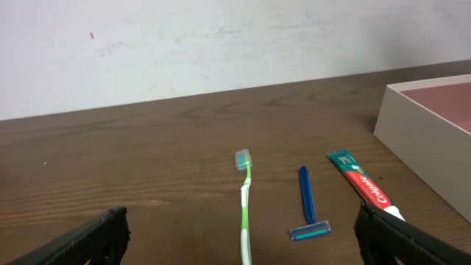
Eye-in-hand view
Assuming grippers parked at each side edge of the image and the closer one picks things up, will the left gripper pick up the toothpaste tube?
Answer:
no
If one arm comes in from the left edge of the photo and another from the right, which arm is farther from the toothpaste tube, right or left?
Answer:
left
